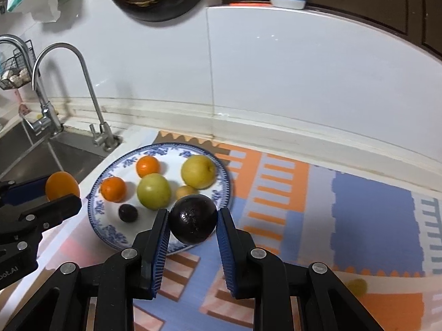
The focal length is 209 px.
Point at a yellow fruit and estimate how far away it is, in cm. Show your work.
Position in the image: (198, 171)
Edge pixels: (180, 172), (217, 172)
Size in pixels = 217 - 180 = 37 px
Real size ≈ 5.1 cm
Depth = focal length · real size / size in pixels = 209 · 5.1 / 37 = 28.8 cm
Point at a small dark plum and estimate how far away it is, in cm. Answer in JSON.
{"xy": [128, 213], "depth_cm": 25.9}
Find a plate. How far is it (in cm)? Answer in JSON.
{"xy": [225, 193], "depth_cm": 27.9}
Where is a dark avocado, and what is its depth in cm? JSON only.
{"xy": [193, 219], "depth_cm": 10.8}
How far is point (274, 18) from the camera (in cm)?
23.5
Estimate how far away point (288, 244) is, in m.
0.22
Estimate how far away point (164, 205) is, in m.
0.27
